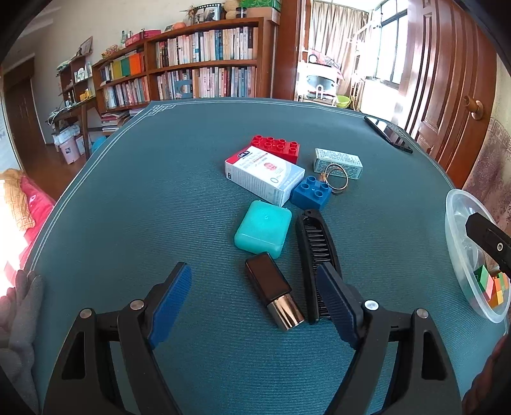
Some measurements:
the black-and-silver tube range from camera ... 122 millimeters
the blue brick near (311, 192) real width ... 33 millimeters
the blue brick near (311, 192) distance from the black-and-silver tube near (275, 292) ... 107 millimeters
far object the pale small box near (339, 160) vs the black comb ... The pale small box
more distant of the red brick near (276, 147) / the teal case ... The red brick
